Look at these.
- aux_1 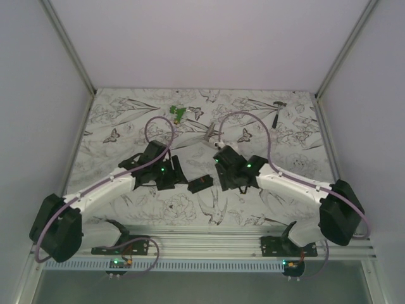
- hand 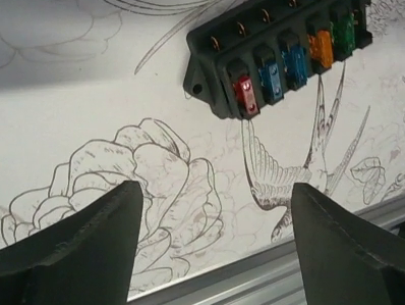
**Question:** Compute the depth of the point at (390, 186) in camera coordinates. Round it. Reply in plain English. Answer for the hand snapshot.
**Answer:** Roughly 38 cm from the viewpoint.

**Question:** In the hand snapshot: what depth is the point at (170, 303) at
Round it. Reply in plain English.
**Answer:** The depth is 29 cm.

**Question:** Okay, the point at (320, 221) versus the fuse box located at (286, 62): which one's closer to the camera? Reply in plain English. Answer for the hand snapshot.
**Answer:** Looks like the point at (320, 221).

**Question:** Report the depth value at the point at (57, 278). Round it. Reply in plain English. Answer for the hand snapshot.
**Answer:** About 7 cm.

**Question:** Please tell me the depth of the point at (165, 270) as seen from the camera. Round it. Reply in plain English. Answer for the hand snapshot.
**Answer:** I'd estimate 27 cm.

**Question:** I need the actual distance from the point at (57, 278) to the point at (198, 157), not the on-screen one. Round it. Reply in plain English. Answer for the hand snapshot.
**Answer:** About 16 cm apart.

